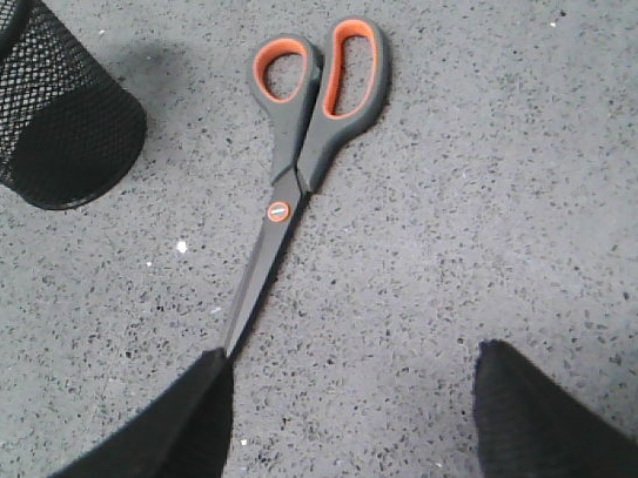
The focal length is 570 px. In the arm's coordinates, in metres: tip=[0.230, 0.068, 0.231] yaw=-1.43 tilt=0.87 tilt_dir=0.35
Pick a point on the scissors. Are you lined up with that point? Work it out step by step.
Scissors: pixel (311, 132)
Going straight down, the gripper lands at: (441, 456)
Error right in the picture ≈ -0.047 m
Error up in the picture ≈ 0.151 m
Picture right, in the arm's axes = (cos(yaw), sin(yaw)) = (cos(-1.43), sin(-1.43)) = (0.140, -0.990)
Picture up, in the arm's axes = (-sin(yaw), cos(yaw)) = (0.990, 0.140)
Move = error right × picture right + error up × picture up = -0.047 × (0.140, -0.990) + 0.151 × (0.990, 0.140) = (0.143, 0.068) m
Target = tip + move = (0.230, 0.068) + (0.143, 0.068) = (0.373, 0.136) m
Distance to move = √(0.143² + 0.068²) = 0.158 m
Lined up (within 0.02 m)? 0.158 ≥ 0.02, so no
